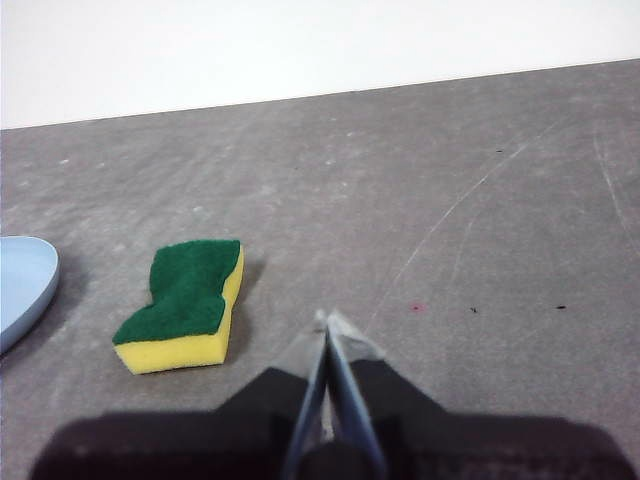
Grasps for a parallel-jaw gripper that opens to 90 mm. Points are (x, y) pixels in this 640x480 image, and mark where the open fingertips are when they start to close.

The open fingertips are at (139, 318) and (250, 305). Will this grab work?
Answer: Yes

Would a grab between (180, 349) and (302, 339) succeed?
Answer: No

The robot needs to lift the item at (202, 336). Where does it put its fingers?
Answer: [[143, 299], [254, 287]]

